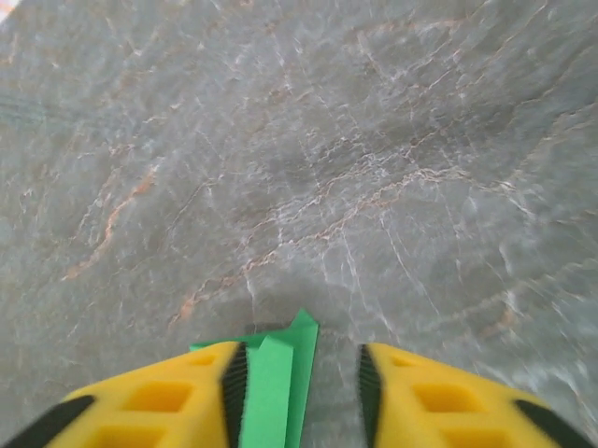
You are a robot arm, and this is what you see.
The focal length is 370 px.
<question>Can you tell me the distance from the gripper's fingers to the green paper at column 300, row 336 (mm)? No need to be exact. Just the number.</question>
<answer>107</answer>
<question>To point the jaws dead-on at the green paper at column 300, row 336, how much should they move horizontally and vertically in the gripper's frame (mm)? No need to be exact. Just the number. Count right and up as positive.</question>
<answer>(-2, -70)</answer>
